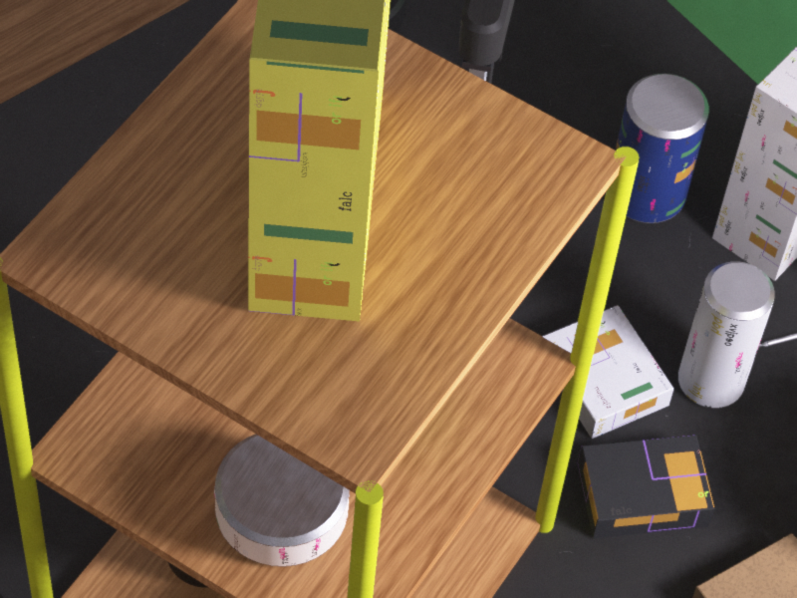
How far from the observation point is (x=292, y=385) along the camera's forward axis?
4.238ft

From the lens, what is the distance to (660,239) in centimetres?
193.0

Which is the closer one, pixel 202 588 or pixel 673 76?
pixel 202 588

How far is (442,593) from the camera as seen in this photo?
5.664ft

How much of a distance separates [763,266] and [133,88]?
1.808 feet

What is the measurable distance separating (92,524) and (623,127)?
1.726 feet

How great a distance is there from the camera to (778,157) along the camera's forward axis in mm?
1806

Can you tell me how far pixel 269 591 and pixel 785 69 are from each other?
23.80 inches

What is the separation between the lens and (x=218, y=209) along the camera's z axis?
1355 millimetres

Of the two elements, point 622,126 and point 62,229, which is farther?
point 622,126

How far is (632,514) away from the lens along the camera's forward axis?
1.75 meters

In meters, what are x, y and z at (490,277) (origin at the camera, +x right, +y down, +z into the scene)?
(0.053, -0.012, 1.340)

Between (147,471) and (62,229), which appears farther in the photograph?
(147,471)

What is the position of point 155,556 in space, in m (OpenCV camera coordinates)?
(-0.180, 0.191, 1.730)

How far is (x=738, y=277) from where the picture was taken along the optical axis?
1749mm

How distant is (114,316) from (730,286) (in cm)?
59.6

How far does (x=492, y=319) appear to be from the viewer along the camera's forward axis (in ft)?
4.34

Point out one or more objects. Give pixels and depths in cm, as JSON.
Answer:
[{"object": "box", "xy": [617, 376], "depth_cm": 182.1}]
